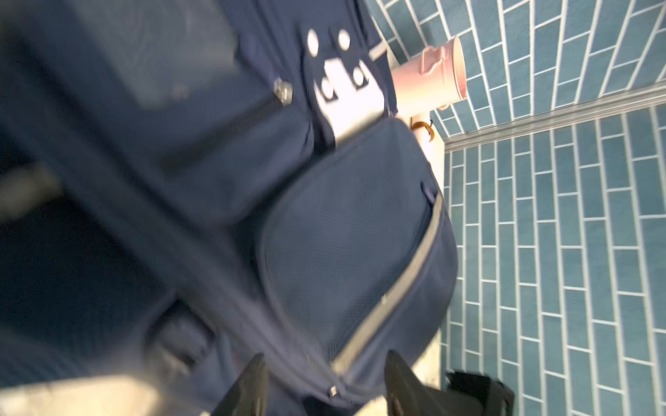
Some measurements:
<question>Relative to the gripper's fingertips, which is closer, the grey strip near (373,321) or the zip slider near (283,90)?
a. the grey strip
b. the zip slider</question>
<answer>a</answer>
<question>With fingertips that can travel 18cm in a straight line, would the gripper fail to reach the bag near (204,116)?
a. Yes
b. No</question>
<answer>b</answer>
